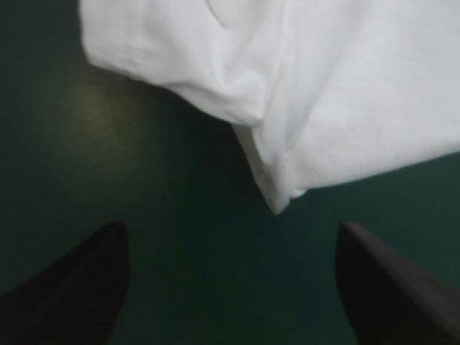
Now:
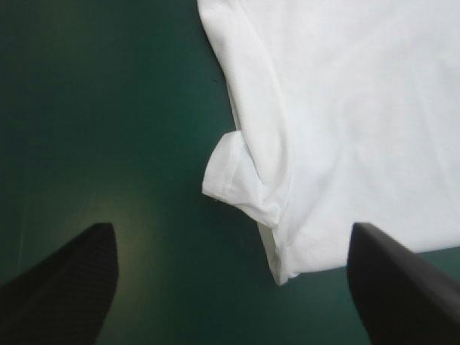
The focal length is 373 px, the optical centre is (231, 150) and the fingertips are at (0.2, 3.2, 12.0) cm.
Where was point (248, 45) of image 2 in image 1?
out of view
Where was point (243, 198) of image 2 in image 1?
[178, 69]
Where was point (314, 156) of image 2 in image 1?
out of view
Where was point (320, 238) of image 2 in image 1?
[348, 126]
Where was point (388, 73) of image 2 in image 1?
out of view
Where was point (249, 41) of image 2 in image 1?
out of view
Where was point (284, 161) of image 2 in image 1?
out of view
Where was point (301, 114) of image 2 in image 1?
out of view
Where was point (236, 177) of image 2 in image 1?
[150, 16]
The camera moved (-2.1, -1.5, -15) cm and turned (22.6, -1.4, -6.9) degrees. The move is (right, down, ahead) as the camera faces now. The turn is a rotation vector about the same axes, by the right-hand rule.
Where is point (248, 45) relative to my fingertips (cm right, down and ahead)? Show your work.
Match in image 1: out of view, so can't triangulate
Depth by eye ≈ 30.4 cm
Right of the camera = (x - centre x) × depth / focal length = (248 - 231) × 30.4 / 373 = 1.4 cm
Down from the camera = (y - centre y) × depth / focal length = (45 - 150) × 30.4 / 373 = -8.6 cm
From the fingertips = (right, down, depth) - fingertips = (1.4, -8.6, 30.4) - (0.2, 3.2, 12.0) = (1.2, -11.8, 18.4) cm
Between the fingers? no
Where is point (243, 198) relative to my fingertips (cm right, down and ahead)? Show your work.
Match in image 1: (178, 69)
Lens distortion: small
Without the rotation = (178, 69) rotated by (-22.6, 1.4, 6.9) degrees = (189, 213)
Disparity in x = 189 - 243 = -54 px
Pixels from centre = 189 - 231 = -42 px
Depth = (focal length × move right - pixels from centre × move ahead) / disparity = (373 × (-2.1) - (-42) × (-15)) / (-54) = (-783.3 - 630) / (-54) = -1413.3 / (-54) = 26.2 cm
Right of the camera = (x - centre x) × depth / focal length = (243 - 231) × 26.2 / 373 = 0.8 cm
Down from the camera = (y - centre y) × depth / focal length = (198 - 150) × 26.2 / 373 = 3.4 cm
From the fingertips = (right, down, depth) - fingertips = (0.8, 3.4, 26.2) - (0.2, 3.2, 12.0) = (0.6, 0.2, 14.2) cm
Between the fingers? no
